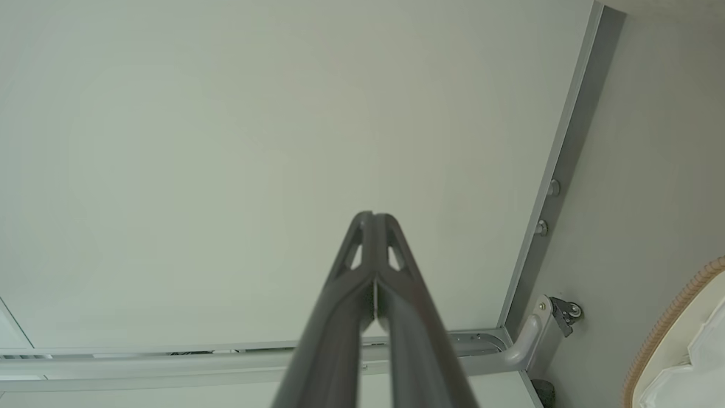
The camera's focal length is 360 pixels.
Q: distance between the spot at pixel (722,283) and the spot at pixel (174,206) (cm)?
around 77.3 cm
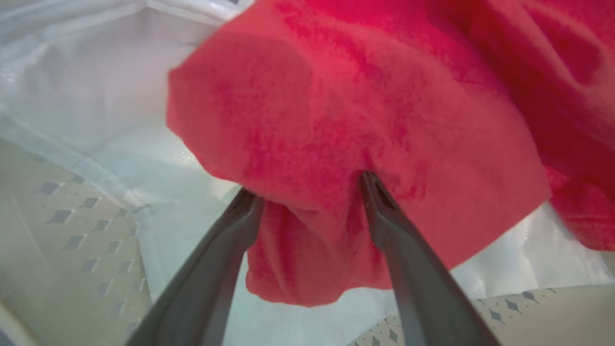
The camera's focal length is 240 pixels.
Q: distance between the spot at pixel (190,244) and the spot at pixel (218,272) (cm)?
around 8.9 cm
